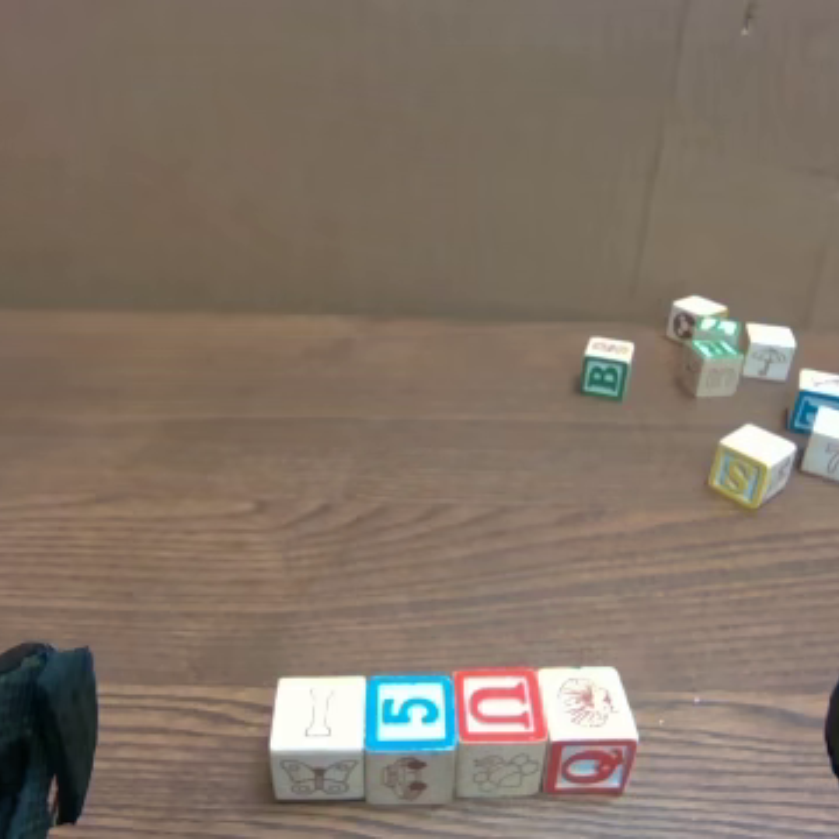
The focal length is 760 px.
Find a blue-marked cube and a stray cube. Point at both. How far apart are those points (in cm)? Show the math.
Blue-marked cube: pixel (413, 709), depth ≈ 25.5 cm
Stray cube: pixel (588, 714), depth ≈ 25.5 cm
Offset in the image plane ≈ 5.9 cm
Depth offset = 25.5 - 25.5 = 0.0 cm
Total distance = √(offset in the image plane² + depth offset²) = √(5.9² + 0.0²) = 5.9 cm
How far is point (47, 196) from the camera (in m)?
0.596
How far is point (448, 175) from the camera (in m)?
0.569
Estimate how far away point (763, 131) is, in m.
0.547
